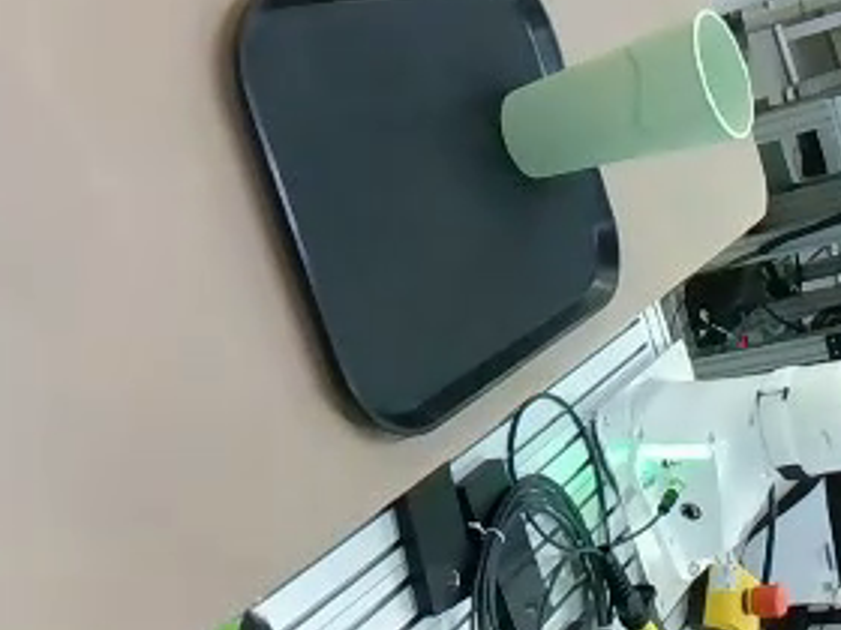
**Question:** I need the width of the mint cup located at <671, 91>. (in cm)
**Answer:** 7.2 centimetres.

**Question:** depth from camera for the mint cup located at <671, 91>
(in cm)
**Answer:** 67.7 centimetres.

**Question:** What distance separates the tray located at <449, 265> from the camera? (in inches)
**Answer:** 26.4 inches.

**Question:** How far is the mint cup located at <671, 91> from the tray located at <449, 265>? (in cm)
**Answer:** 17.9 centimetres.

